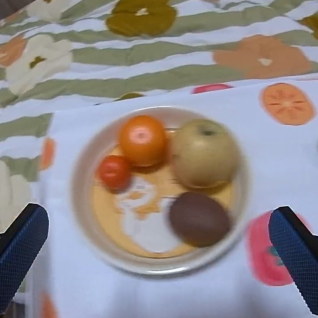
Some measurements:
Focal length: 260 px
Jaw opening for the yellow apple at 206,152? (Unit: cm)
~7.0 cm
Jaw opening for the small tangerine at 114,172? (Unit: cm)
~4.0 cm
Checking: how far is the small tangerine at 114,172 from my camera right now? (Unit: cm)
~27.0 cm
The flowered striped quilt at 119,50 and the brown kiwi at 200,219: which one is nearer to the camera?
The brown kiwi
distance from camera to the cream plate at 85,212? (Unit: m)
~0.263 m
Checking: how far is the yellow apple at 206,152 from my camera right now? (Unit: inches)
~9.5 in
